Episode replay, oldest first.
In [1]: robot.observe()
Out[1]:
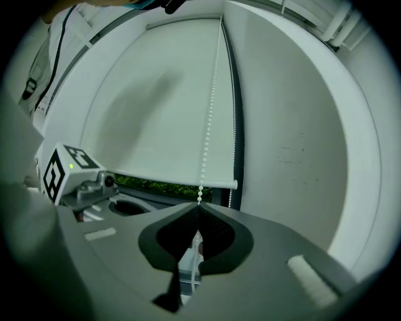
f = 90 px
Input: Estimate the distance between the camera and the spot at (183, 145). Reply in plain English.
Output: Around 22.3 centimetres.
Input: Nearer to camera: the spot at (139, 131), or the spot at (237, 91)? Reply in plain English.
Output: Going with the spot at (139, 131).
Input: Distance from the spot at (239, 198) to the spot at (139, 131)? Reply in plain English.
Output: About 33.1 centimetres.
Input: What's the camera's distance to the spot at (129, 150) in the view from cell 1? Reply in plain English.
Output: That's 21.8 centimetres.
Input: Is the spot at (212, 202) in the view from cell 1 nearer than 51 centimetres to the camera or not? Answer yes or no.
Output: yes
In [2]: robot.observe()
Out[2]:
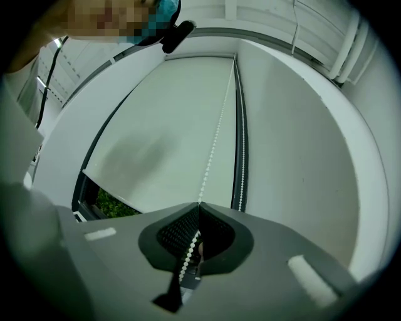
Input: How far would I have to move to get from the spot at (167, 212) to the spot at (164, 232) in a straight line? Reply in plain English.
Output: Close to 2.2 centimetres.
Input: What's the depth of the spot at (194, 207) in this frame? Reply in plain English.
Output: Looks like 9.4 centimetres.
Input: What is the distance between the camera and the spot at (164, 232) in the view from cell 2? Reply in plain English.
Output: Roughly 5.4 centimetres.
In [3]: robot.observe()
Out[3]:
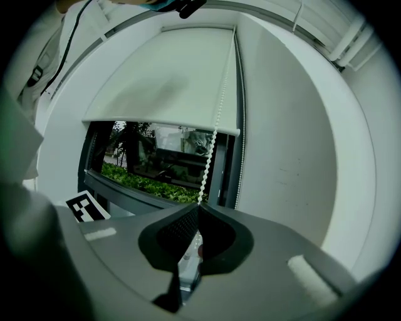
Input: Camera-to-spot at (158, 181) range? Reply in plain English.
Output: 68.6 centimetres, roughly.
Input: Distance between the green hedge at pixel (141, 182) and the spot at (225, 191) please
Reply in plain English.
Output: 93.2 centimetres
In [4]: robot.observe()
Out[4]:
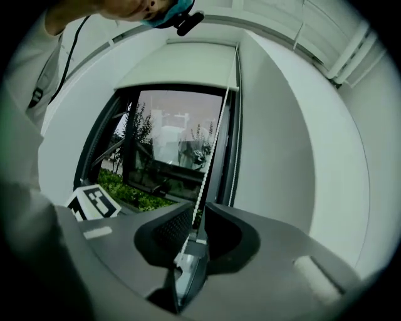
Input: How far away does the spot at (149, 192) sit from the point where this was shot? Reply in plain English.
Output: Roughly 66.1 centimetres.
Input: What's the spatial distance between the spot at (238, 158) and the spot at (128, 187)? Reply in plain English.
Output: My estimate is 110.9 centimetres.
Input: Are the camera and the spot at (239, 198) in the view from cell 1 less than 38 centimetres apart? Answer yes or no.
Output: yes
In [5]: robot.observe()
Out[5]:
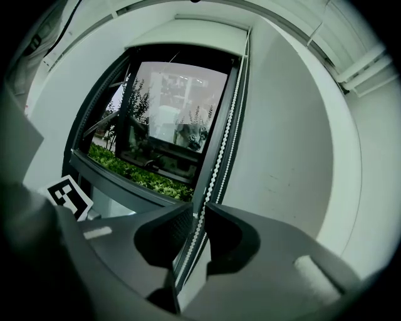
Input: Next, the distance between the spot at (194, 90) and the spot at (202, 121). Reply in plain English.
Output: It's about 20.2 centimetres.
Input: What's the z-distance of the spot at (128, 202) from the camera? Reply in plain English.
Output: 27.1 centimetres from the camera.
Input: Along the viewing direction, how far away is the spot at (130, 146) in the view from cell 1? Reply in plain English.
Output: 22.0 centimetres, roughly.
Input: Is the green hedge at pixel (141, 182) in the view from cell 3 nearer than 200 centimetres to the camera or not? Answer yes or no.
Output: yes
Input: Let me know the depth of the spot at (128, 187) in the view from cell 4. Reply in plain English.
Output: It's roughly 84.2 centimetres from the lens.
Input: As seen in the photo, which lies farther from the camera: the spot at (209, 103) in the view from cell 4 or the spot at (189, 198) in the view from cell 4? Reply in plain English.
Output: The spot at (189, 198) in the view from cell 4 is more distant.
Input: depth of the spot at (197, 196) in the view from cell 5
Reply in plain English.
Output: I'd say 28.0 centimetres.
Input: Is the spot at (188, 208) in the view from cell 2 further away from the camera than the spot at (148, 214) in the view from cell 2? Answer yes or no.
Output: yes
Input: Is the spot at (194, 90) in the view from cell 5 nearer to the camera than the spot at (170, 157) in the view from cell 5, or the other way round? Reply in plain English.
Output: Closer: the spot at (194, 90) in the view from cell 5
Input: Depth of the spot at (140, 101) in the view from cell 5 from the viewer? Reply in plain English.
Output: The depth is 52.0 centimetres.
